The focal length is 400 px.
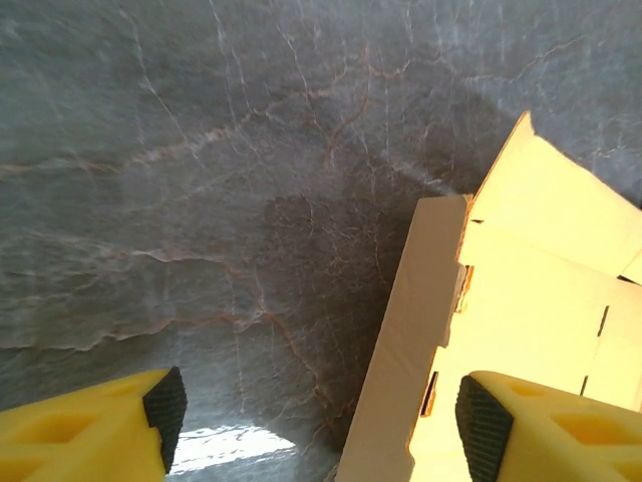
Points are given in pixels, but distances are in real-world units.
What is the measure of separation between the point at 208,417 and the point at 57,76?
0.315 ft

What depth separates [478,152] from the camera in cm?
17.0

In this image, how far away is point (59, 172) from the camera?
3.52 inches

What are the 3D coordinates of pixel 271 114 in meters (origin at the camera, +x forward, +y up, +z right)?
(0.116, 0.037, -0.013)

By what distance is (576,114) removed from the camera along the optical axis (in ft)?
0.69

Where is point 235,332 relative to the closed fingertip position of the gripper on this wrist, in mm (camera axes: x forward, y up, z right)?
(23, 8, -25)

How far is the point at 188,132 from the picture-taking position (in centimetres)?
10.4

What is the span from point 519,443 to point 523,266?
0.14 m

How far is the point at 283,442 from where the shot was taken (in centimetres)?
13.0

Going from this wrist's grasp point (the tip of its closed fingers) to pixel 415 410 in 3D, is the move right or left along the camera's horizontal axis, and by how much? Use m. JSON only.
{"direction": "right", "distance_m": 0.023}

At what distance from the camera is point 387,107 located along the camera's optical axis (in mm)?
140

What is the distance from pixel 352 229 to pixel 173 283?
0.06m

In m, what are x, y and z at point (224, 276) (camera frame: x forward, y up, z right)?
(0.113, -0.010, -0.026)

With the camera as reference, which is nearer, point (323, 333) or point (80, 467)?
point (80, 467)

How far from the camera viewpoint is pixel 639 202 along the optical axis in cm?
26.7

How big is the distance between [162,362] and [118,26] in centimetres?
8.5

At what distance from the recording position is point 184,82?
102 mm

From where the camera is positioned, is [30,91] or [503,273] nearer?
[30,91]

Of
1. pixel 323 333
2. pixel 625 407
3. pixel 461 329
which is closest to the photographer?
pixel 323 333

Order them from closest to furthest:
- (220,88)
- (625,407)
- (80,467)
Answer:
(80,467)
(220,88)
(625,407)

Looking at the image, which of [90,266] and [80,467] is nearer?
[80,467]

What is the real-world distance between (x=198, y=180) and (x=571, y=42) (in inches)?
8.17

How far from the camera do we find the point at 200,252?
4.29 inches

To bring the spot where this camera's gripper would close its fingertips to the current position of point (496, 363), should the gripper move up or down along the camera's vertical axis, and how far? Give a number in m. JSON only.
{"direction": "down", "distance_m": 0.023}

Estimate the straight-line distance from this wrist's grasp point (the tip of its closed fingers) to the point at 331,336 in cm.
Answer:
4.3

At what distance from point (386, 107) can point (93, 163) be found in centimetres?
9.5

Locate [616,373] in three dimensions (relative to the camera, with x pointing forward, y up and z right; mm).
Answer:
(259, -87, 199)
